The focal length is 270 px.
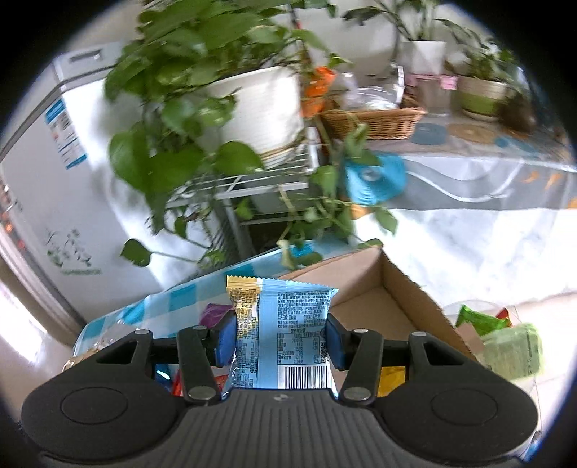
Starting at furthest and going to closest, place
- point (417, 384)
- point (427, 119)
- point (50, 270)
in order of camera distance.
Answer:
point (50, 270), point (427, 119), point (417, 384)

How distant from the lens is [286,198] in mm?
331

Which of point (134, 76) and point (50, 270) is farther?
point (50, 270)

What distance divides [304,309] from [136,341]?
3.07 inches

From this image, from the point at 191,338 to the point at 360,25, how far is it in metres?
0.729

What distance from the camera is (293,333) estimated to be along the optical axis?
122 millimetres

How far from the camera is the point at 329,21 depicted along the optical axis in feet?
1.561

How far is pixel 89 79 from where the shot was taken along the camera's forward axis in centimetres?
27.4

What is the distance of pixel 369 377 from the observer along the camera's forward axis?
6.1 centimetres

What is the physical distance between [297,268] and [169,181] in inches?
8.56

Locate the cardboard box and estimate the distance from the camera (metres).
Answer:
(397, 310), 0.307 metres

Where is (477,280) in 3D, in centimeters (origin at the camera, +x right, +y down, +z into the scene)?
(43.9, 7.7, 47.9)

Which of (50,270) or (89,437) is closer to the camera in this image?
(89,437)

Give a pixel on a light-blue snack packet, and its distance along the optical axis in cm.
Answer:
[289,335], 12.2 cm

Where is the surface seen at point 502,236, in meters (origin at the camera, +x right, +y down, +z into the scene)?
(0.440, -0.019, 0.398)

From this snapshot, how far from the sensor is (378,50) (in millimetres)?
507

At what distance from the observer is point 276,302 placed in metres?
0.129

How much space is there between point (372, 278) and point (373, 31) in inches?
23.65

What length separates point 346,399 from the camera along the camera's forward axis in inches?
2.09
